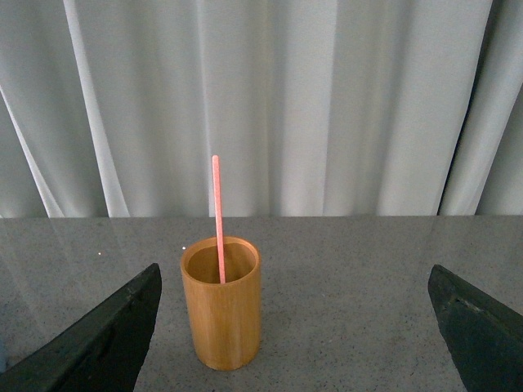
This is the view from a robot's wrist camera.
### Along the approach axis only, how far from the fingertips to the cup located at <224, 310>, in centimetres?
14.8 centimetres.

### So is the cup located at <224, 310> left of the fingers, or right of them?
Left.

